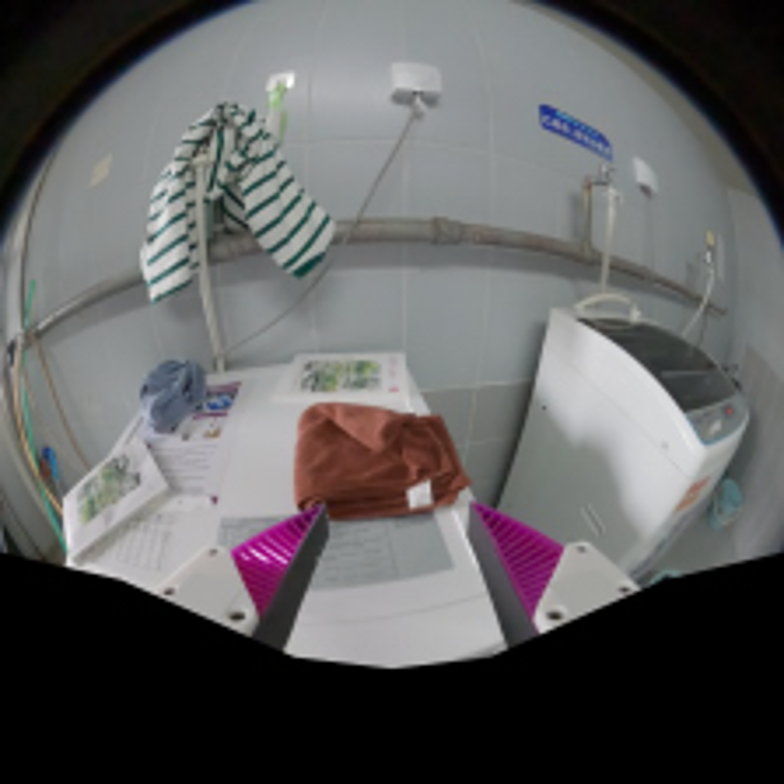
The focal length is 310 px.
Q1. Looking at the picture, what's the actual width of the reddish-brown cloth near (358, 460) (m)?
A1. 0.118

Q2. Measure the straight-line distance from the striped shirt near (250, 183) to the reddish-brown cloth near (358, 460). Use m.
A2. 0.412

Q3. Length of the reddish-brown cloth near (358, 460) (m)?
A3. 0.193

